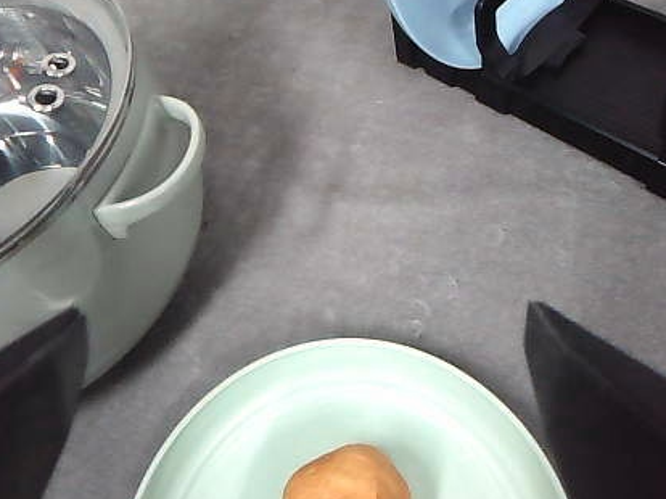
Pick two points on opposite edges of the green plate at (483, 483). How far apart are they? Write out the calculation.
Actual size ≈ 17.2 cm
Edge pixels: (166, 441), (534, 441)
Apparent size = 534 − 166 = 368 px
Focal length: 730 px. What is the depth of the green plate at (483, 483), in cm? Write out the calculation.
Distance = focal length × actual size ÷ apparent size = 730 × 17.2 ÷ 368 = 34.1 cm
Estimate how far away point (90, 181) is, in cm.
33.1
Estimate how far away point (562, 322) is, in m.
0.120
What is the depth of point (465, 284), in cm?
40.5
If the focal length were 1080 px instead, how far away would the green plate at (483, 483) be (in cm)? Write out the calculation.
Distance = focal length × actual size ÷ apparent size = 1080 × 17.2 ÷ 368 = 50.5 cm
